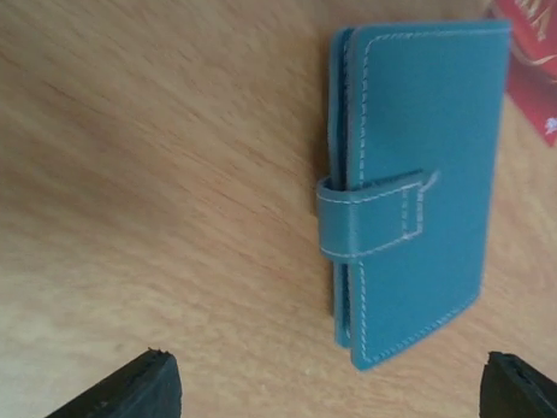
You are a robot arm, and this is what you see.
- To centre the stitched teal cover at pixel x=415, y=88 in the next shot, should the wrist yaw right or left?
- Right
- In a 1x2 grid whose cells are indexed by decreasing x, which cell contains the stitched teal cover at pixel x=415, y=88, column 0 or column 1?
- Column 0
